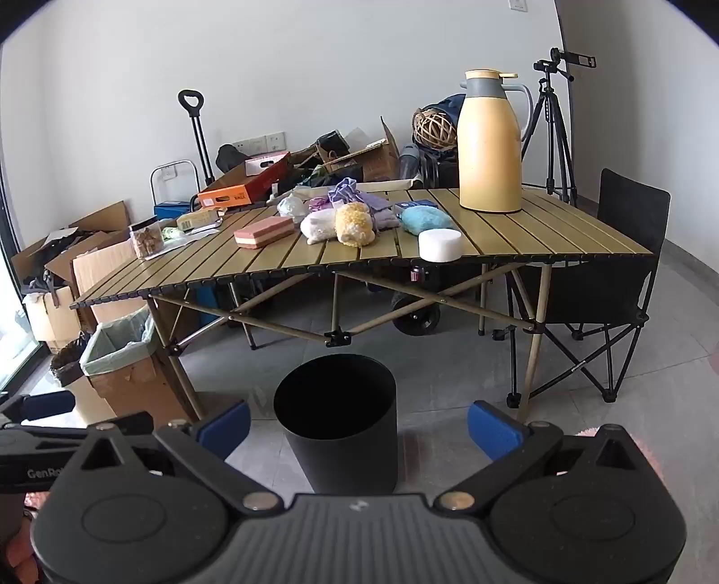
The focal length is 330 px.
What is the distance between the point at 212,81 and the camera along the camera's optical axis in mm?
1172

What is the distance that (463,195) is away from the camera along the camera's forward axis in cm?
67.7

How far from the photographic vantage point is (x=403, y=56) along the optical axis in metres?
1.12

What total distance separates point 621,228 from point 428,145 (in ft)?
2.77

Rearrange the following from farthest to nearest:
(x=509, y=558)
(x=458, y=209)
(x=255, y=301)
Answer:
(x=458, y=209)
(x=255, y=301)
(x=509, y=558)

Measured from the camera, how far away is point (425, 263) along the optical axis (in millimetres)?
467

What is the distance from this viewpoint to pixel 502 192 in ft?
2.02

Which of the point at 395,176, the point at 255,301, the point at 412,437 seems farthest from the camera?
the point at 395,176

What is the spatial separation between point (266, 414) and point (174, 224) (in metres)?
0.70

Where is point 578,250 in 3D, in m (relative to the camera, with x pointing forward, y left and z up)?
(0.447, -0.349, 0.119)

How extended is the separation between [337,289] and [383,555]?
0.70 m

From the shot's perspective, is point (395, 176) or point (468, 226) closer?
point (468, 226)

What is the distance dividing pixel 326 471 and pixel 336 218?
0.43 metres

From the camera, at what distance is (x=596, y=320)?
2.157 feet

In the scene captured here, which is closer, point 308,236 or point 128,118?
point 308,236

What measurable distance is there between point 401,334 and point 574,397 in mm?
628

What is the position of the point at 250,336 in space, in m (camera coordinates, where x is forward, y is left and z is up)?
(1.180, 0.403, -0.044)

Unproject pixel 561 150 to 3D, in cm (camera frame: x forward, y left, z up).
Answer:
(99.0, -77.3, 66.9)

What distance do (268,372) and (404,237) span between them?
2.413ft

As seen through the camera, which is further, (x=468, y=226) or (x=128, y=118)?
(x=128, y=118)

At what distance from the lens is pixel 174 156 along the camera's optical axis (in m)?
1.36

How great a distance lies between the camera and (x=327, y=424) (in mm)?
732

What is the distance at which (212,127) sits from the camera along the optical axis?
1300 mm
